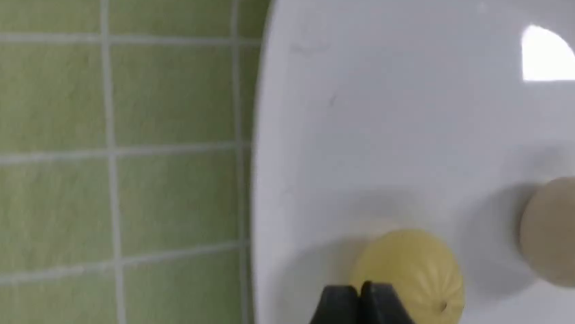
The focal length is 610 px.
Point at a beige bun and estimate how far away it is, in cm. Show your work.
Location: (572, 231)
Edges: (572, 176), (572, 288)
Size in the image = 288 - 176 = 112 px
Actual size ≈ 5.3 cm
Depth = focal length * actual size / size in the image = 610 * 5.3 / 112 = 28.9 cm
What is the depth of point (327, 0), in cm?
25.2
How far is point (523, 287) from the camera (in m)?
0.318
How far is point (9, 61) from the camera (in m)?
0.214
